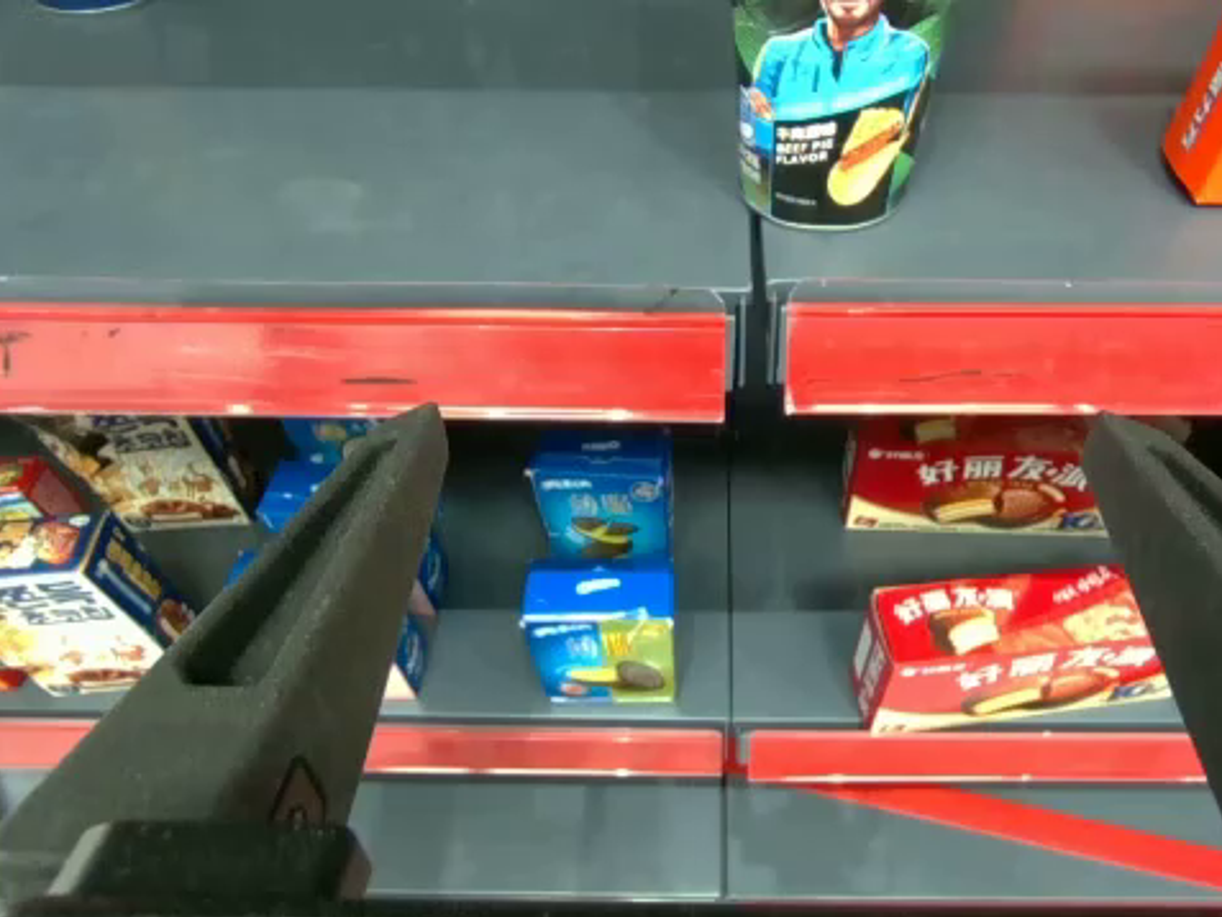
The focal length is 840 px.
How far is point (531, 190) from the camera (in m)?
0.320
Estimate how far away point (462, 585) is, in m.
0.639
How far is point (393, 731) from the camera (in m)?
0.584
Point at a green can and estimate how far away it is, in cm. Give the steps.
Location: (841, 116)
Endpoints: (739, 115), (923, 115)
Size in pixels = 923 - 739 = 184 px
Real size ≈ 6.3 cm
Distance from the camera = focal length · real size / size in pixels = 840 · 6.3 / 184 = 28.8 cm
